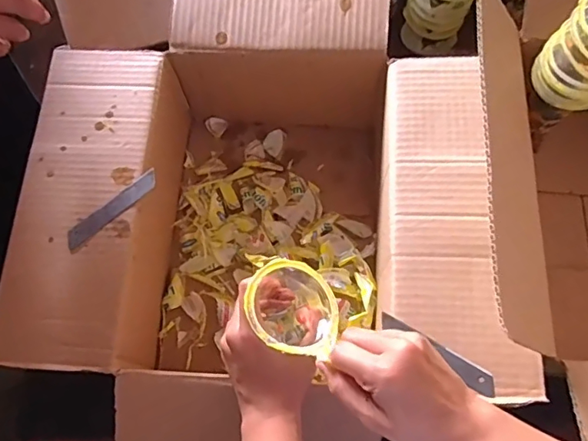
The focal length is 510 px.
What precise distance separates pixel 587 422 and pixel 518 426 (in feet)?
0.342

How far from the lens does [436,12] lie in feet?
2.109

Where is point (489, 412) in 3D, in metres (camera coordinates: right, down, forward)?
(0.128, 0.126, 0.335)

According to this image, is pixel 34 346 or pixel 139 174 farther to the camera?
pixel 139 174

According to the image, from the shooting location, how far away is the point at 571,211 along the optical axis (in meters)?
0.613

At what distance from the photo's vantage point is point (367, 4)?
53.5 centimetres

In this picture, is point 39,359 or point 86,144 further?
point 86,144

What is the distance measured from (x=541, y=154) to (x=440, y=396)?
502 millimetres

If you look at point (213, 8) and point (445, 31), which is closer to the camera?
point (213, 8)

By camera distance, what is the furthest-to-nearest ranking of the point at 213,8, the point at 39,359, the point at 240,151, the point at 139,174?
1. the point at 240,151
2. the point at 213,8
3. the point at 139,174
4. the point at 39,359

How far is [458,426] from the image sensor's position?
321 millimetres

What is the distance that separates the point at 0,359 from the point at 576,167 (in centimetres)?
71.0

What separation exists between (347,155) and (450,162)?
0.161 meters

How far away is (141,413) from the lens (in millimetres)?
431

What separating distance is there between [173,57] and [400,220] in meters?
0.295

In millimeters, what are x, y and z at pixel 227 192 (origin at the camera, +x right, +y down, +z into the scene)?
(-80, -33, 609)

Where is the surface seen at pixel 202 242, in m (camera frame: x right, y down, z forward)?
(-0.105, 0.025, 0.579)

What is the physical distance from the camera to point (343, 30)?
0.532m

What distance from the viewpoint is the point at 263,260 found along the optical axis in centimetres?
41.1

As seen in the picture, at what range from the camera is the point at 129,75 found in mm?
530

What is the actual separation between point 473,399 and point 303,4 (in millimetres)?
411

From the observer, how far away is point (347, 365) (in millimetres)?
339

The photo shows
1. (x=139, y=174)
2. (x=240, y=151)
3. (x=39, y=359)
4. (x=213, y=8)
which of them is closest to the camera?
(x=39, y=359)
